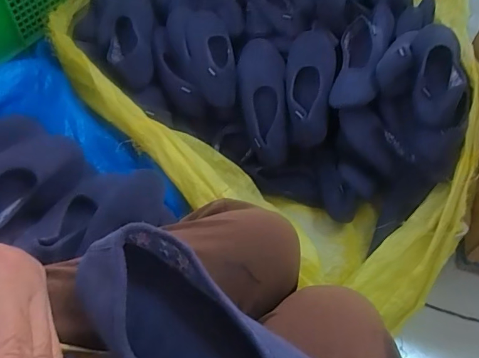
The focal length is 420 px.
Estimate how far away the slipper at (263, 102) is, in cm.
91.7
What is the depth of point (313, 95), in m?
0.884
